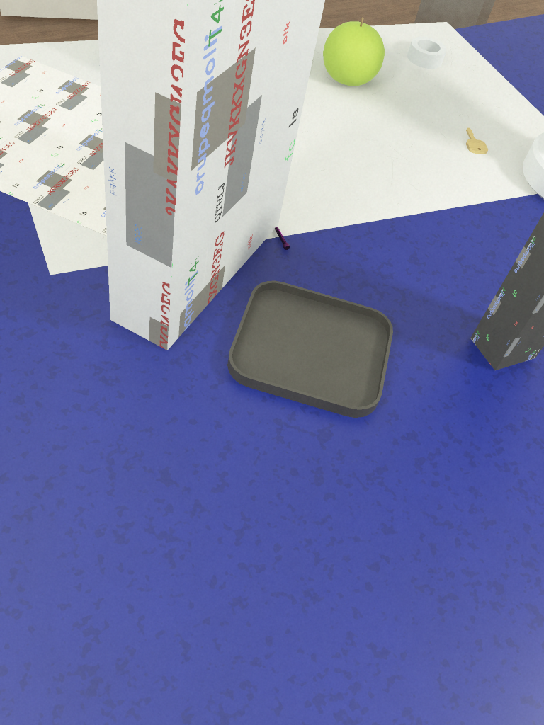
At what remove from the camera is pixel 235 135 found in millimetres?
485

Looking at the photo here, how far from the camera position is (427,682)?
1.432 ft

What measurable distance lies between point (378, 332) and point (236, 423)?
162 mm

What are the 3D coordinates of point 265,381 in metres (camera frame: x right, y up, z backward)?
(-0.005, -0.015, -0.549)

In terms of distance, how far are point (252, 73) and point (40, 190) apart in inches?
11.53

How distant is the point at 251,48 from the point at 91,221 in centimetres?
26.8

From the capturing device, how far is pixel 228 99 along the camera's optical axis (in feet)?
1.466

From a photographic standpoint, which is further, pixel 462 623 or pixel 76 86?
pixel 76 86

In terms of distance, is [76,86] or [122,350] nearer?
[122,350]

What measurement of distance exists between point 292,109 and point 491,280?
0.265 m

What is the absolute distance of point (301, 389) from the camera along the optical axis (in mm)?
561

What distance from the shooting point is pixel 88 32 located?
2.127m

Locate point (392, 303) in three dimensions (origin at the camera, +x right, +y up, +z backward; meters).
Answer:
(0.112, 0.055, -0.643)

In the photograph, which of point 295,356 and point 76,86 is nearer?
point 295,356

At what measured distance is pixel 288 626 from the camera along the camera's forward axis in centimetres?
44.5

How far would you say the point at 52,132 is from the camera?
2.371ft

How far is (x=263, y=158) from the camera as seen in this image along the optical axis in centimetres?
55.7

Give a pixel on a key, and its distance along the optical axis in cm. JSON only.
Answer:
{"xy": [475, 144], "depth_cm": 82.9}
